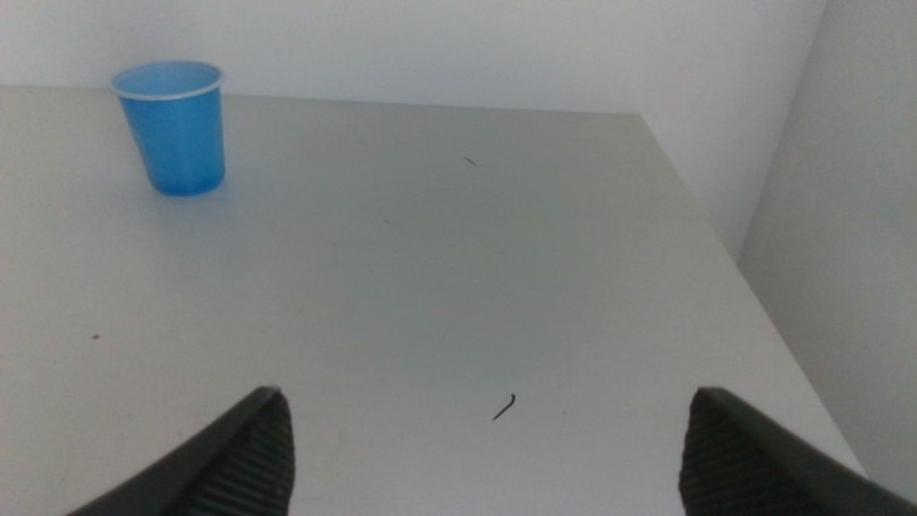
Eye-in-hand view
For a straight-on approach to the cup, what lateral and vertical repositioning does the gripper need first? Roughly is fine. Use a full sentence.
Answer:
Centering the claw on the cup means moving it 21 cm to the left and 2 cm up.
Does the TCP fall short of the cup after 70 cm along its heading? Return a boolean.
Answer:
false
